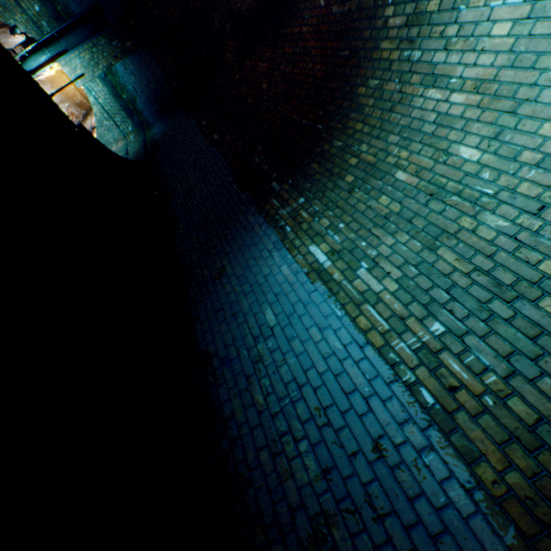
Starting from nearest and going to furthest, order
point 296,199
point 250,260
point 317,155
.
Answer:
point 250,260 → point 296,199 → point 317,155

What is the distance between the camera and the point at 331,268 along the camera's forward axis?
264 centimetres

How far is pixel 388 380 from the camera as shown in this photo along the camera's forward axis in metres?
1.87

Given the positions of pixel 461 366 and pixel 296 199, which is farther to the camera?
pixel 296 199

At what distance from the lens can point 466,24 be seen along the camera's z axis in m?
2.33

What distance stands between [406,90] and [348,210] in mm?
1349

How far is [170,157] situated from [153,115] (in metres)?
4.78

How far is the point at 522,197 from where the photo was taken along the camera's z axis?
1.93 meters

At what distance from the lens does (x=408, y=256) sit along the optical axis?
7.60ft

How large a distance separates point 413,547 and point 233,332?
74.3 inches

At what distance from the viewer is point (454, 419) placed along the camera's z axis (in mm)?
1601

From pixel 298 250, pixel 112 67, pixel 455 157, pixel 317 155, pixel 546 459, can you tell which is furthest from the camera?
pixel 112 67

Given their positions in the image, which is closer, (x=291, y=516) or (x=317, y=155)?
(x=291, y=516)

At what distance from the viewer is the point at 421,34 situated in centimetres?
270

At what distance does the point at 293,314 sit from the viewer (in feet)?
8.28

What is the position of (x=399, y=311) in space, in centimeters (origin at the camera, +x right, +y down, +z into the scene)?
(95, 27, 211)

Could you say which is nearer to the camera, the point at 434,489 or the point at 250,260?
the point at 434,489

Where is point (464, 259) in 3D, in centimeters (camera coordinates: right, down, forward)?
(141, -12, 205)

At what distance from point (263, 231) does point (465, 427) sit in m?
2.68

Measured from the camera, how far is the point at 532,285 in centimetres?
174

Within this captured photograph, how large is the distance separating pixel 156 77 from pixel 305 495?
12.3 m

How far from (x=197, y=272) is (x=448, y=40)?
136 inches

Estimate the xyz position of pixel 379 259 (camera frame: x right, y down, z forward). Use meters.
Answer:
(0.92, -0.14, 2.45)
